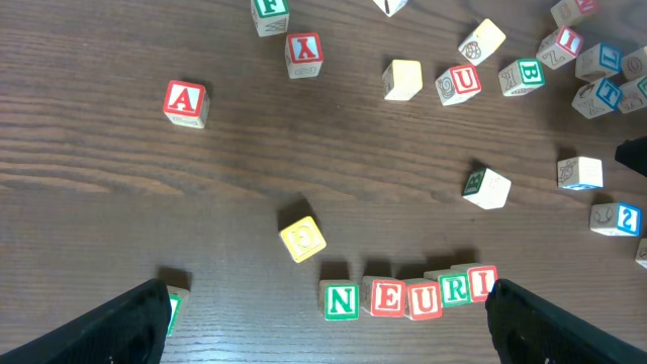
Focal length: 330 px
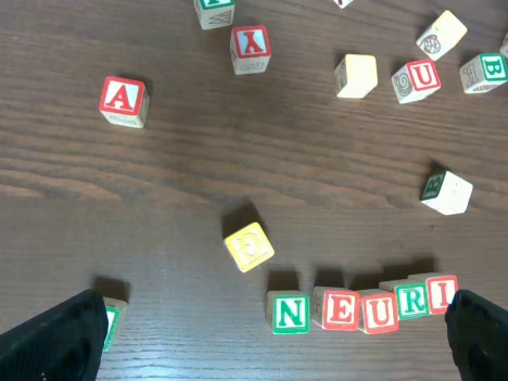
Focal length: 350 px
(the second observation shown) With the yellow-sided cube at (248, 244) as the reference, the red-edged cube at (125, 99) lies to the left in the picture.
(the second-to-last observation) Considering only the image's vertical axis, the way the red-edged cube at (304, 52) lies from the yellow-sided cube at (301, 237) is up.
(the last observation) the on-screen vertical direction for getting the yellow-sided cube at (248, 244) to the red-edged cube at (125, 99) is up
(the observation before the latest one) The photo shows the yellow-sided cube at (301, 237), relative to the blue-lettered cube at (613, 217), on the left.
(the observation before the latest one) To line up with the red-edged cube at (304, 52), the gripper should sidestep left.
